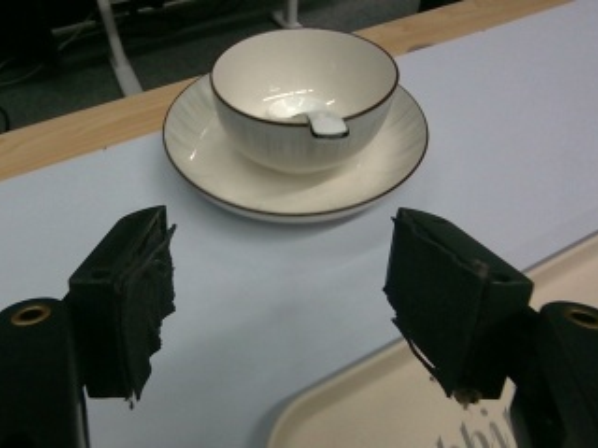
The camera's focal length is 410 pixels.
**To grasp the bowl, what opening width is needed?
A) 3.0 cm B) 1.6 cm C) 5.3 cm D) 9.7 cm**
D

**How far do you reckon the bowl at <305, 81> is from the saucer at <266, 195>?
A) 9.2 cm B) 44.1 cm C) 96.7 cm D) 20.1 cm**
A

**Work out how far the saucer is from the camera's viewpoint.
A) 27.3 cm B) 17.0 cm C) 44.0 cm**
A

